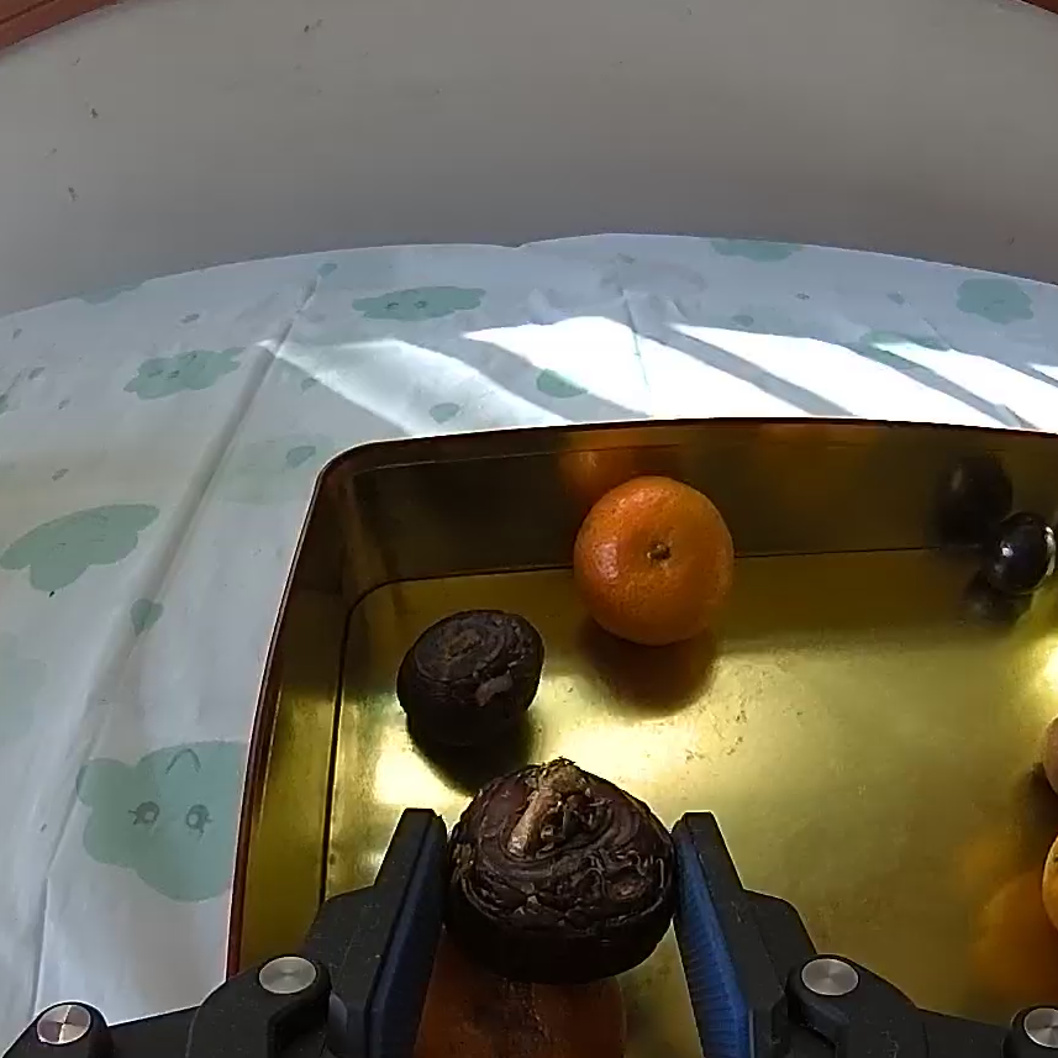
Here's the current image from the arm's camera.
Would the dark round fruit at pixel (561, 869) need a longer hook than the orange at pixel (657, 552) to pull it in to the camera?
Answer: no
If the dark round fruit at pixel (561, 869) gets picked up only if it is not farther from the camera than the orange at pixel (657, 552), does the dark round fruit at pixel (561, 869) get picked up?
Answer: yes
Which side of the photo, bottom or top, should a crop start from so that the orange at pixel (657, 552) disappears before the dark round fruit at pixel (561, 869)?
Answer: top
